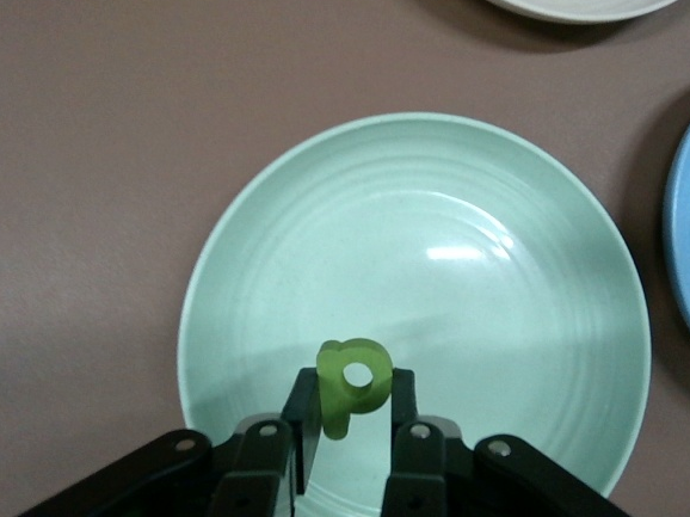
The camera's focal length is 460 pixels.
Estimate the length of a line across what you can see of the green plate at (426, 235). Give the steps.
Real span ≈ 19.2 cm
Edge pixels: (199, 261), (647, 320)
Apparent span = √((647 - 199)² + (320 - 261)²) = 452 px
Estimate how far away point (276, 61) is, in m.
0.222
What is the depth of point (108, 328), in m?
0.202
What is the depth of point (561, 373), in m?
0.217
